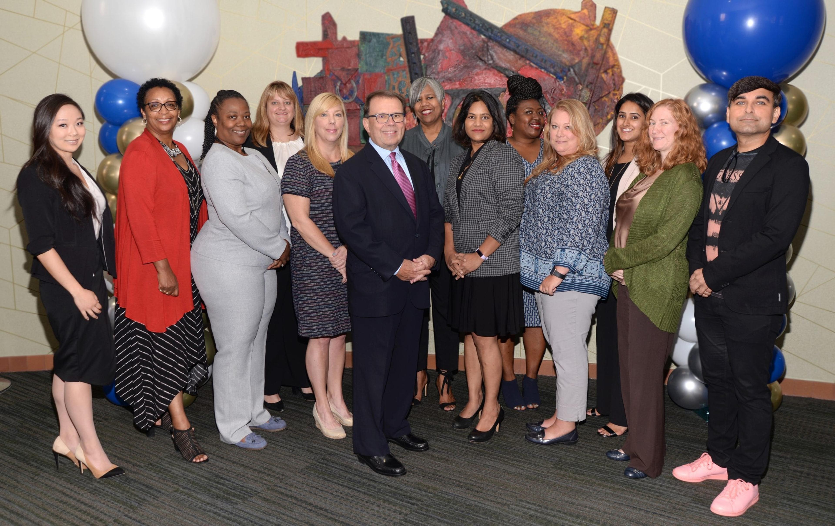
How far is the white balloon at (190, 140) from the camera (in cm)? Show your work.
Opposite edges: (196, 118), (196, 164)
Physical size ≈ 26.9 cm
Size in pixels = 164 − 118 = 46 px
Focal length ≈ 660 px
Distance = focal length × physical size ÷ size in pixels = 660 × 26.9 ÷ 46 = 386.0 cm
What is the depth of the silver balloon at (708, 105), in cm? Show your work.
Opposite edges: (705, 82), (705, 129)
Physical size ≈ 24.1 cm
Size in pixels = 129 − 82 = 47 px
Distance = focal length × physical size ÷ size in pixels = 660 × 24.1 ÷ 47 = 338.4 cm
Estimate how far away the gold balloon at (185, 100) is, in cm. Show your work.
Opposite edges: (174, 80), (184, 119)
Physical size ≈ 23.7 cm
Size in pixels = √((184 − 174)² + (119 − 80)²) = 40 px
Distance = focal length × physical size ÷ size in pixels = 660 × 23.7 ÷ 40 = 391.1 cm
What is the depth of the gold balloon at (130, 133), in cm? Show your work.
Opposite edges: (143, 119), (118, 148)
Physical size ≈ 22.1 cm
Size in pixels = √((143 − 118)² + (148 − 119)²) = 38 px
Distance = focal length × physical size ÷ size in pixels = 660 × 22.1 ÷ 38 = 383.8 cm
